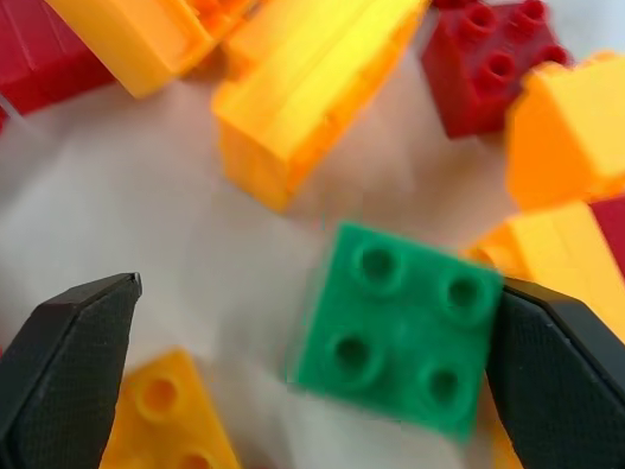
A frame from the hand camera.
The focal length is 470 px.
Range to the green block located at (x=405, y=327)?
1. 14.4 cm
2. 3.1 cm
3. 5.2 cm
4. 8.6 cm
4
Range to the surface at (x=498, y=102)?
1. 12.5 cm
2. 71.8 cm
3. 40.0 cm
4. 22.3 cm
1
Range to the surface at (x=285, y=300)?
1. 11.7 cm
2. 5.8 cm
3. 2.9 cm
1
Range to the surface at (x=549, y=158)?
1. 26.7 cm
2. 17.6 cm
3. 11.6 cm
4. 40.6 cm
3
Range to the surface at (x=382, y=75)?
1. 7.2 cm
2. 3.9 cm
3. 13.3 cm
3
Range to the surface at (x=145, y=438)?
1. 9.2 cm
2. 4.8 cm
1
Is the separation between the surface at (x=572, y=366) and the camera under 13 cm?
1. Yes
2. No
1
is the surface at (x=608, y=219) further away than 5 cm from cam
1. Yes
2. No
1
